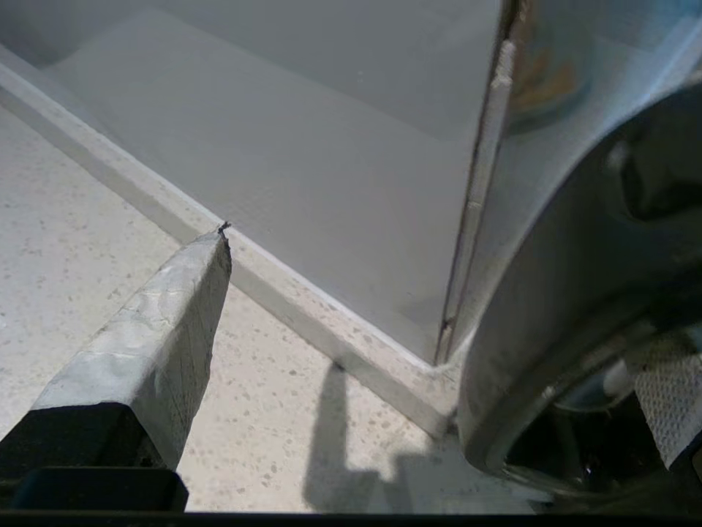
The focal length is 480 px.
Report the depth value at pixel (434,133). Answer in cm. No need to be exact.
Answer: 12cm
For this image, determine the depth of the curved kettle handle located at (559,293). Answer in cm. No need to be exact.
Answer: 8cm
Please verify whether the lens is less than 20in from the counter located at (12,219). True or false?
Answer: True
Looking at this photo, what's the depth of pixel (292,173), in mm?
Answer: 193mm
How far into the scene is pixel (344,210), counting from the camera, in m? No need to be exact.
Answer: 0.18m
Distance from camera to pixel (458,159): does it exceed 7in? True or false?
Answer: False
